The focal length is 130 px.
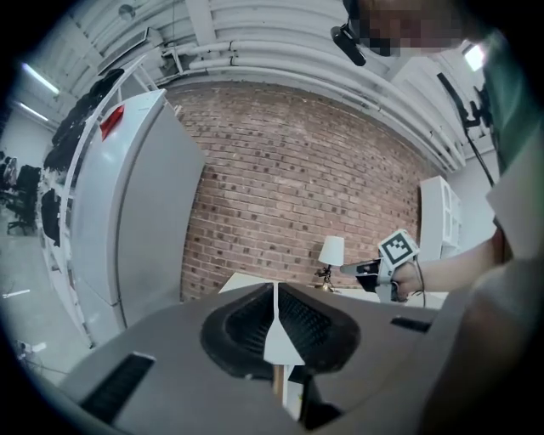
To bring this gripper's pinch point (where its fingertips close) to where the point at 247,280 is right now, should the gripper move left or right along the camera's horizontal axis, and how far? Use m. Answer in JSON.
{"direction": "left", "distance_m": 0.174}

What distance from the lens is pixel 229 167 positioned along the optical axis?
878mm

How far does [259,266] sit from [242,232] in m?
0.26

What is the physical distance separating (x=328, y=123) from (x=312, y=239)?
3.406 feet

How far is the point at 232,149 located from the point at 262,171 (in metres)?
0.30

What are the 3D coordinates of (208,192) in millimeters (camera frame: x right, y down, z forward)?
(-471, -183, 857)

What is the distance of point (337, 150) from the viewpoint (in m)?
0.94

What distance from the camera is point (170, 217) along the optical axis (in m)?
0.58

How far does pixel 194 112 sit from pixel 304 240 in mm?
1515

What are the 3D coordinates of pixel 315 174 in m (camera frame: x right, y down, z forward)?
(0.315, -0.326, 0.913)

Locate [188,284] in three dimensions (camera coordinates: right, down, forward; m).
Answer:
(-0.650, 0.506, 0.803)

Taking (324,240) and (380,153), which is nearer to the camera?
(324,240)

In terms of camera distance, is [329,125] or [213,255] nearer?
[213,255]

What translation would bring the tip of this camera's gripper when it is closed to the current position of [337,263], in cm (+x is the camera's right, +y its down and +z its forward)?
(37.7, 22.9, 60.1)

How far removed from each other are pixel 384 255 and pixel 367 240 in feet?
2.88

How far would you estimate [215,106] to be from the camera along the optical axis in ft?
2.98

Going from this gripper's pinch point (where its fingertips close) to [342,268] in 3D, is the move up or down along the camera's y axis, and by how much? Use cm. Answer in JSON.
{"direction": "down", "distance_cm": 8.7}

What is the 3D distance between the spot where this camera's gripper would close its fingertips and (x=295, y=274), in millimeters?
836

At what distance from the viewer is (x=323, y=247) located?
78.9 centimetres

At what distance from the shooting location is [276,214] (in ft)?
2.87

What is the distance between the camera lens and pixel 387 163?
975 millimetres

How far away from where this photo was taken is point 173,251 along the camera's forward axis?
2.106ft

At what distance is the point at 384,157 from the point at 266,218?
4.324 ft

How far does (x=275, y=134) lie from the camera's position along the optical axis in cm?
91.7

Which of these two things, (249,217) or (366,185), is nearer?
(249,217)
